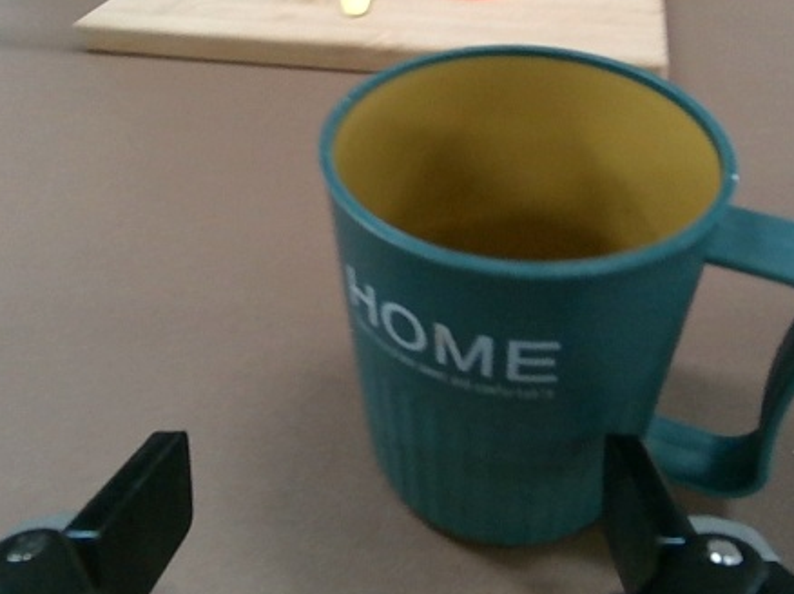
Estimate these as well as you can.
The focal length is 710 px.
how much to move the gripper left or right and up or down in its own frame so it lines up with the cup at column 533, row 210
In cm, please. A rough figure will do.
It's 4 centimeters right and 6 centimeters up in the gripper's frame.
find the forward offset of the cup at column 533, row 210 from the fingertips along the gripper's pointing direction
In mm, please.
31 millimeters or so.
